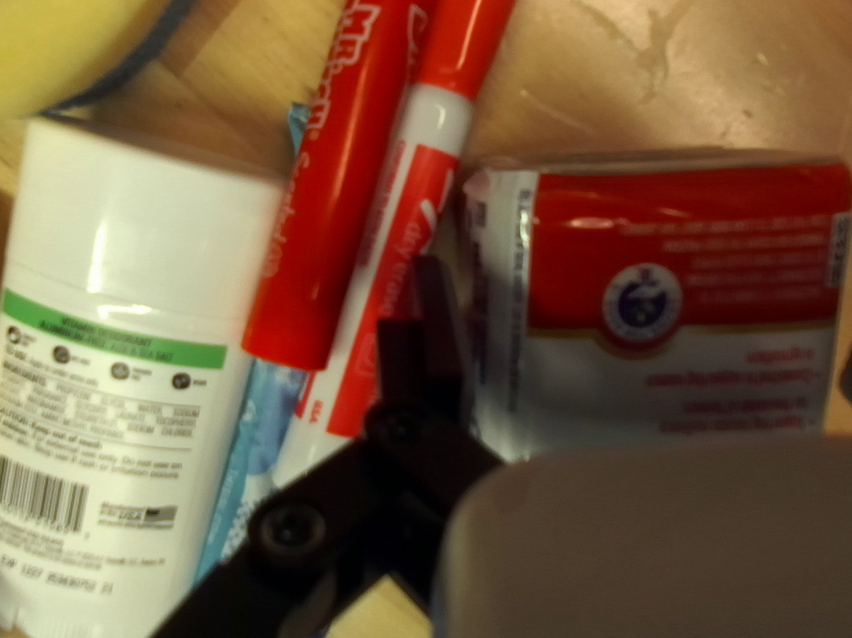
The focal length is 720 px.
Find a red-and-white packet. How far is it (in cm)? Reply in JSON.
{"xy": [663, 281], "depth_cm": 13.1}
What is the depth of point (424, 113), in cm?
14.7
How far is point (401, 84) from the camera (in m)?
0.142
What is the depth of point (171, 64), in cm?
16.2
